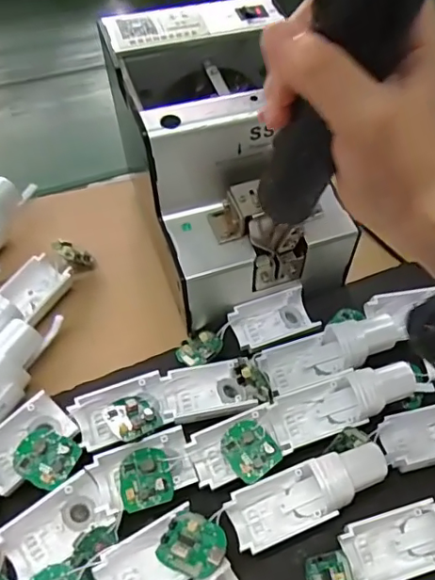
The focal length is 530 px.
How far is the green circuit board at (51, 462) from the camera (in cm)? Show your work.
Opposite edges: (70, 436), (39, 489)
Physical span ~ 3.5 cm
Span in pixels = sqrt((70 - 39)**2 + (489 - 436)**2) = 61 px
Depth = focal length * physical span / span in pixels = 530 * 3.5 / 61 = 30.4 cm
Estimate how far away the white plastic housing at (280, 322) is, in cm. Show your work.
Opposite edges: (240, 349), (320, 321)
Physical span ~ 6.0 cm
Span in pixels = sqrt((320 - 240)**2 + (349 - 321)**2) = 85 px
Depth = focal length * physical span / span in pixels = 530 * 6.0 / 85 = 37.4 cm
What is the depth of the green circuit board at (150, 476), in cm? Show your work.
Opposite edges: (144, 447), (144, 509)
Physical span ~ 3.5 cm
Span in pixels = 509 - 447 = 62 px
Depth = focal length * physical span / span in pixels = 530 * 3.5 / 62 = 29.9 cm
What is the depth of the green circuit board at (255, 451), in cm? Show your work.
Opposite edges: (231, 426), (268, 473)
Physical span ~ 3.6 cm
Span in pixels = sqrt((268 - 231)**2 + (473 - 426)**2) = 60 px
Depth = focal length * physical span / span in pixels = 530 * 3.6 / 60 = 31.8 cm
